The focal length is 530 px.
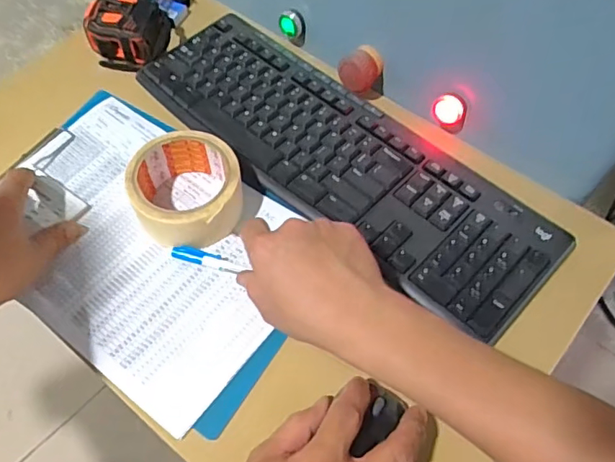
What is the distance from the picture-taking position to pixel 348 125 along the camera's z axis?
0.525 m

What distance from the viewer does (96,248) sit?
1.528 ft

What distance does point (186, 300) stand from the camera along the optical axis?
1.445 feet

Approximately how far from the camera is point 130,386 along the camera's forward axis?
1.302 ft

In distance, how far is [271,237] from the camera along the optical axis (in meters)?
0.374

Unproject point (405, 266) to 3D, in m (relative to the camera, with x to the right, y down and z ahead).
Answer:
(0.081, 0.030, 0.444)

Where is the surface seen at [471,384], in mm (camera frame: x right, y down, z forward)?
(94, 89, 302)

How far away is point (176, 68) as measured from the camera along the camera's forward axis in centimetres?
56.0

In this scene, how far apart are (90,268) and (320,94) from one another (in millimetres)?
281

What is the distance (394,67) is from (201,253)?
0.942ft

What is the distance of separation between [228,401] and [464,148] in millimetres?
329

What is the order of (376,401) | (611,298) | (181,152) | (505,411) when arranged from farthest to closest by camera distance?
(611,298)
(181,152)
(376,401)
(505,411)

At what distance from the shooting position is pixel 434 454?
38.3 centimetres

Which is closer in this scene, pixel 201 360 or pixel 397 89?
pixel 201 360

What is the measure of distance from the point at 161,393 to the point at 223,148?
0.213 metres

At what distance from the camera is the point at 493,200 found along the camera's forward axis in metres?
0.481

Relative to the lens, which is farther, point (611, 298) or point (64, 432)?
point (611, 298)

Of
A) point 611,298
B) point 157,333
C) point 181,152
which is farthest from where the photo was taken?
point 611,298

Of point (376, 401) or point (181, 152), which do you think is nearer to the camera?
point (376, 401)

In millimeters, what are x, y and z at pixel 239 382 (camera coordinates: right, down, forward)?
(-54, 119, 405)

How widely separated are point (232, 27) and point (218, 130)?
0.500ft

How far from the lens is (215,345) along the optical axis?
0.421 metres

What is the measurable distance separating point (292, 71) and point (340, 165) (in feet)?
0.428
